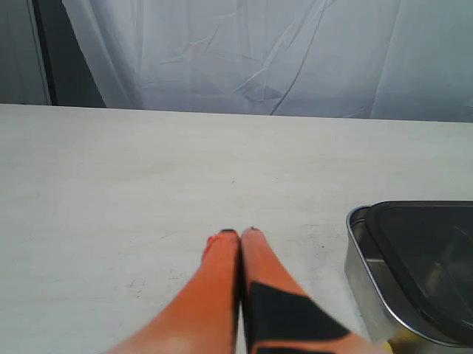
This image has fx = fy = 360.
sideways and vertical correction to aim the gripper at the lunch box at (370, 272) in centimetres?
10.5 cm to the right, then 11.3 cm down.
How far away along the pointing direction is the lunch box at (370, 272) from the gripper fingertips in centimetres?
13.9 cm.
